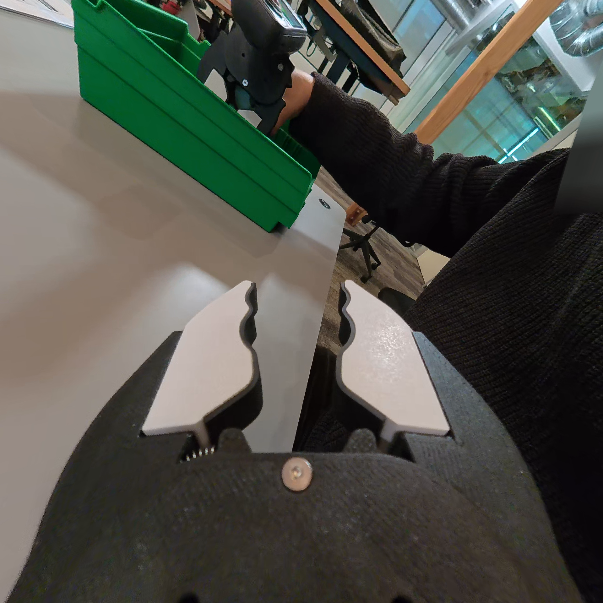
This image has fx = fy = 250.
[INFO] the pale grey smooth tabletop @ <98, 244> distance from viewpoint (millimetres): 200
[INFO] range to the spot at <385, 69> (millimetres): 1273
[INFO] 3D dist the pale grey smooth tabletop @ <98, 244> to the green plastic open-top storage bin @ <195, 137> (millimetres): 180
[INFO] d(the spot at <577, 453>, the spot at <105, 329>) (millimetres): 309
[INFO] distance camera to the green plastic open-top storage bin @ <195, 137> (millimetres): 296
